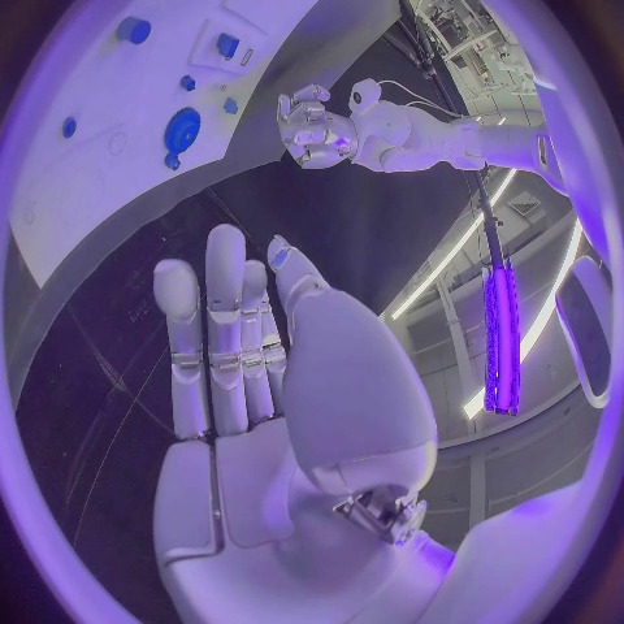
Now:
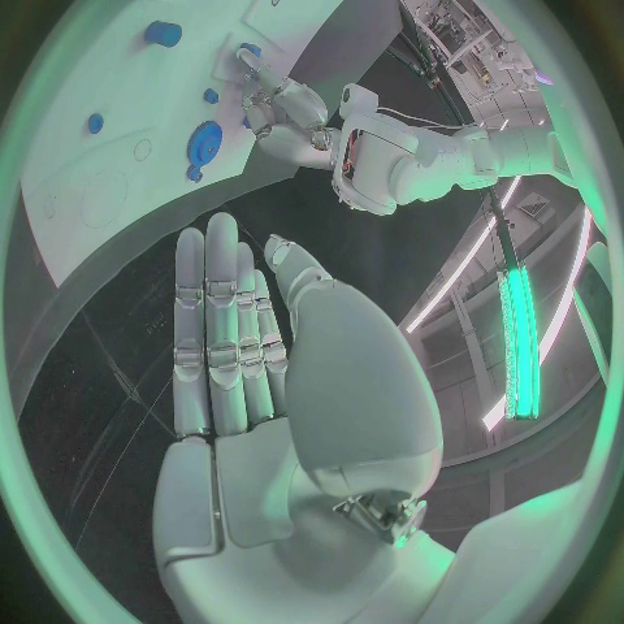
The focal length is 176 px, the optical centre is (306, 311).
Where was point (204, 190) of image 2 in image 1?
[184, 176]
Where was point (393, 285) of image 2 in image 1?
[378, 272]
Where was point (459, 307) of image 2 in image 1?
[445, 297]
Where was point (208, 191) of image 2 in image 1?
[188, 177]
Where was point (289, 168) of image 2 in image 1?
[274, 151]
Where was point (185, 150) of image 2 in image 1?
[162, 138]
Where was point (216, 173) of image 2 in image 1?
[195, 159]
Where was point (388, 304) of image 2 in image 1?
[373, 291]
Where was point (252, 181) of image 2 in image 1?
[234, 165]
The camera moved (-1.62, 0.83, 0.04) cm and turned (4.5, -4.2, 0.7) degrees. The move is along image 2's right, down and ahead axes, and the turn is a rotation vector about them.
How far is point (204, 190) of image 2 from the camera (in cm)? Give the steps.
Match in image 1: (184, 176)
Lens distortion: too large to triangulate
Depth ~ 28.5 cm
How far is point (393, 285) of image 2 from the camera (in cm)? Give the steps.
Match in image 1: (378, 272)
Lens distortion: too large to triangulate
Depth ~ 111.4 cm
